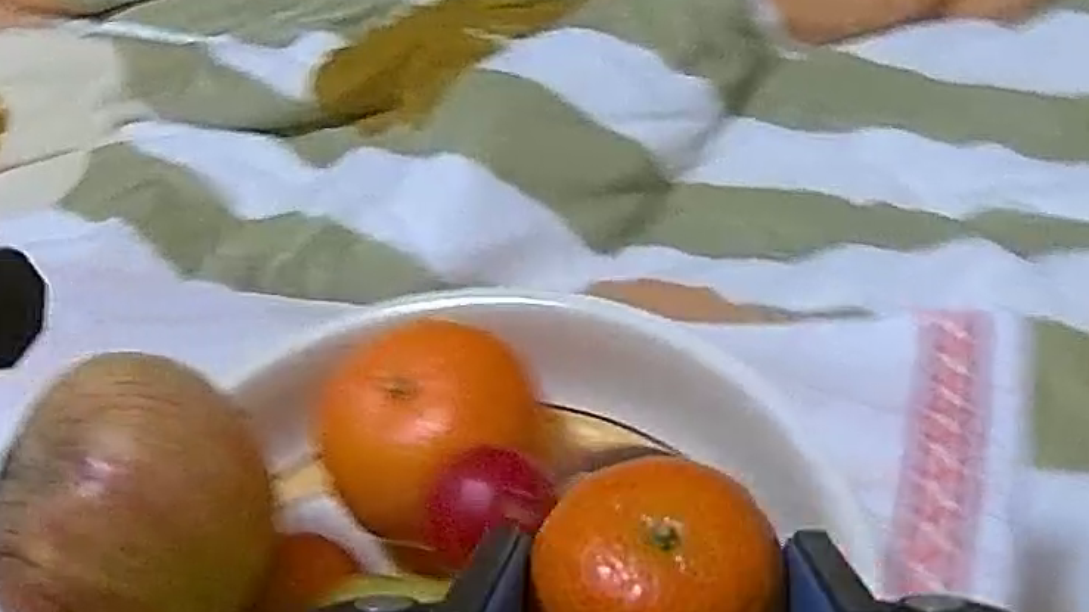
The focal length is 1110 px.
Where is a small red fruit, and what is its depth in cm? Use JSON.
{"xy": [483, 496], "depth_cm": 22.4}
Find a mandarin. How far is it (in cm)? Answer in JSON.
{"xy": [655, 586], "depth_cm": 12.8}
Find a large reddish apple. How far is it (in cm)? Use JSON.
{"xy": [129, 496], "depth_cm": 19.9}
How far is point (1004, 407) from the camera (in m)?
0.29
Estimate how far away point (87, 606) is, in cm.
19.5
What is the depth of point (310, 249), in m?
0.58
